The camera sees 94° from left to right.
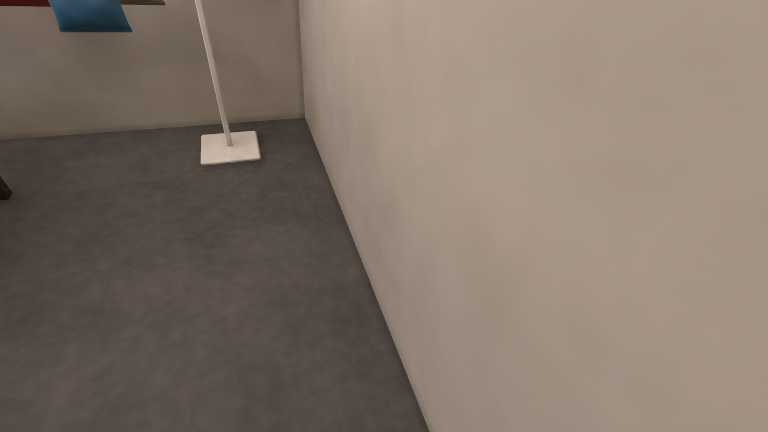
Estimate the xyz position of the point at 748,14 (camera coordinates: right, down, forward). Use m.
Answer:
(0.277, -0.153, 0.273)

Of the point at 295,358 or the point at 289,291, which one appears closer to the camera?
the point at 295,358

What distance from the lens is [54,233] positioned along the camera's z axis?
60.78 inches

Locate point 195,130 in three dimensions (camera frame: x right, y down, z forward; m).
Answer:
(-1.187, -0.538, 2.262)

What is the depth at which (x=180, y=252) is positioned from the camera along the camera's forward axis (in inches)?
60.29

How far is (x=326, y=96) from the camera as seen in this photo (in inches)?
68.64

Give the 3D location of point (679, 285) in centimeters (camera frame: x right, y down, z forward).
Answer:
(28.9, 6.8, 35.1)

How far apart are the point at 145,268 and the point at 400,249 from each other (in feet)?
3.555

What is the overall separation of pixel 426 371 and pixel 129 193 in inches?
65.34

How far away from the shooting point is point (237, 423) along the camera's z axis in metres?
1.073

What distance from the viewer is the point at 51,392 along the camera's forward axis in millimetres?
1088

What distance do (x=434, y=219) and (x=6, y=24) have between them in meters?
2.288

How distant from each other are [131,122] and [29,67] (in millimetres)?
480

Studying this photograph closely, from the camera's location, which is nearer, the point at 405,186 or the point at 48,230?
the point at 405,186

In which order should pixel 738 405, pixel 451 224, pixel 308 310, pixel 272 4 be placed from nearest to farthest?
pixel 738 405 → pixel 451 224 → pixel 308 310 → pixel 272 4

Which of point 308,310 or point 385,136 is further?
point 308,310

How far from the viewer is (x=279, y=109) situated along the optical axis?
95.28 inches

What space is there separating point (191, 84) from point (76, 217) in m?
0.975

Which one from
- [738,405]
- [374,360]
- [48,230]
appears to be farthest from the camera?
[48,230]

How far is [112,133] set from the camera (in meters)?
2.151

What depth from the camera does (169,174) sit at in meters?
1.914

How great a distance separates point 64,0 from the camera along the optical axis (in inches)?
46.34

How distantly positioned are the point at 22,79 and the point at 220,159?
1.044 m
